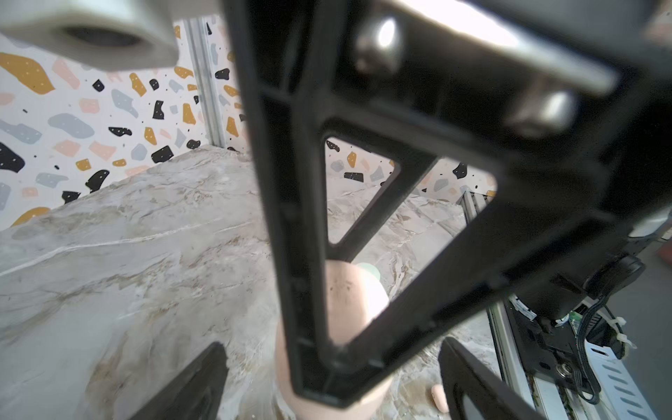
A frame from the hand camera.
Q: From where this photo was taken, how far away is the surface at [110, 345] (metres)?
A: 0.245
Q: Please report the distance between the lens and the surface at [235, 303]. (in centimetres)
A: 29.6
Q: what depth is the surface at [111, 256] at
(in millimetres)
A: 336
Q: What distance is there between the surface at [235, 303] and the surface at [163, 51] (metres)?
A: 0.276
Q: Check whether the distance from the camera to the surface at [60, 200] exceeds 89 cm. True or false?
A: false
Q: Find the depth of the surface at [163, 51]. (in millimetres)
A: 72
